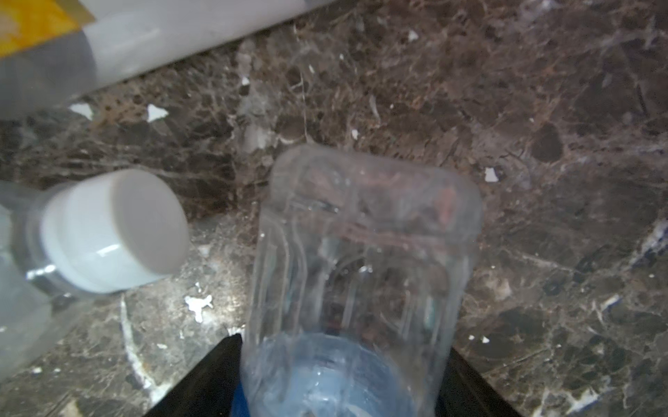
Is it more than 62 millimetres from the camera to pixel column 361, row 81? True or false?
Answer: True
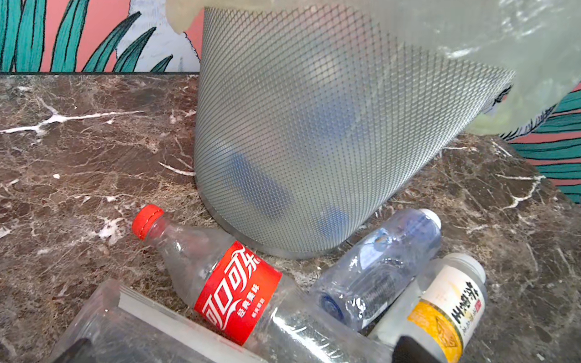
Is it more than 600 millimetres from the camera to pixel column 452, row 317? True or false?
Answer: False
